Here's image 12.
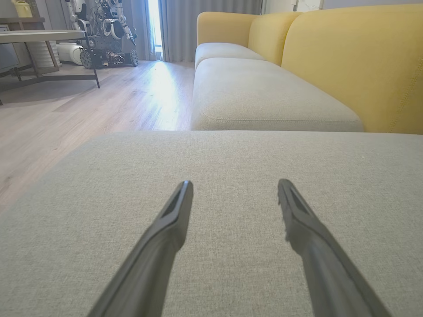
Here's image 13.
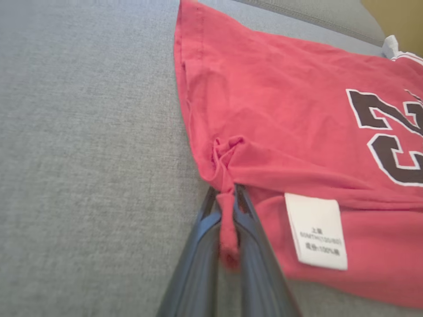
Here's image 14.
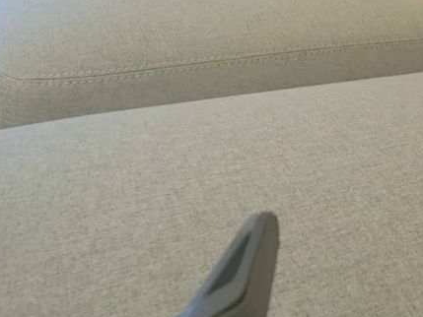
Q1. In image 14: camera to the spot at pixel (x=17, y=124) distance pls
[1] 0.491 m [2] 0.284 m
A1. [1] 0.491 m

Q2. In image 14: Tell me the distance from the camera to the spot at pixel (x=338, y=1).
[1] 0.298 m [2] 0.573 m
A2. [2] 0.573 m

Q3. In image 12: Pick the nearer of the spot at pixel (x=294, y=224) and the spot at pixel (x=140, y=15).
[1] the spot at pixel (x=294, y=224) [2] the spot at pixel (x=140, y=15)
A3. [1] the spot at pixel (x=294, y=224)

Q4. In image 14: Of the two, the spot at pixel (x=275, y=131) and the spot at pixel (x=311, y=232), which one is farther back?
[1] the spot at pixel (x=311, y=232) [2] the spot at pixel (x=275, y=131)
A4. [2] the spot at pixel (x=275, y=131)

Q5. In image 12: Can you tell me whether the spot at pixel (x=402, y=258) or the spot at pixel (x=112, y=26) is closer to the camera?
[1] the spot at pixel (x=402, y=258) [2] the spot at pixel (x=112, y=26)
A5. [1] the spot at pixel (x=402, y=258)

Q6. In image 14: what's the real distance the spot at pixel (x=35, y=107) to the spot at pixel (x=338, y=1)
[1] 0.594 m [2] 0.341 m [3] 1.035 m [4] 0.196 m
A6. [2] 0.341 m

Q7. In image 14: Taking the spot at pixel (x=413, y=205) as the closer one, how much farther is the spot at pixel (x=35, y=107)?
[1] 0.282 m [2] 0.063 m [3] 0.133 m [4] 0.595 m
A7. [1] 0.282 m

